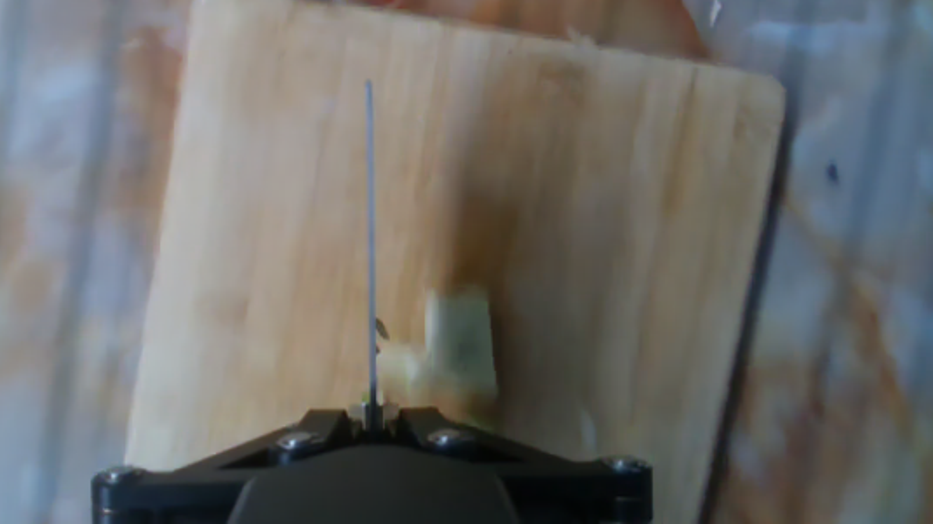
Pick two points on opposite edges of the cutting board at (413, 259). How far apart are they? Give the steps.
Actual size: about 23.4 cm
Endpoints: (162, 222), (740, 309)
Size in the image = sqrt((740 - 162)^2 + (309 - 222)^2) = 585 px
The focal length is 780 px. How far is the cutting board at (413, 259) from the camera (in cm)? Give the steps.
Distance = focal length * actual size / size in the image = 780 * 23.4 / 585 = 31.2 cm
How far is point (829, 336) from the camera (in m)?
0.335
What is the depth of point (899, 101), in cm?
32.9
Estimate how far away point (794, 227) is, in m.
0.332
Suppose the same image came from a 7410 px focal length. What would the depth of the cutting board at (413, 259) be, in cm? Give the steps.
Distance = focal length * actual size / size in the image = 7410 * 23.4 / 585 = 296.4 cm
